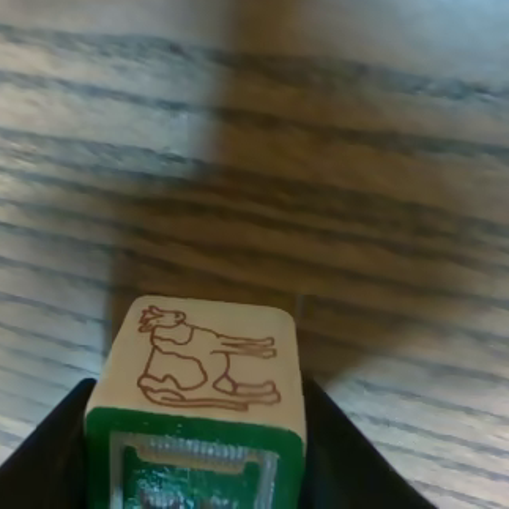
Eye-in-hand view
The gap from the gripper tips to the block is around 26 mm.
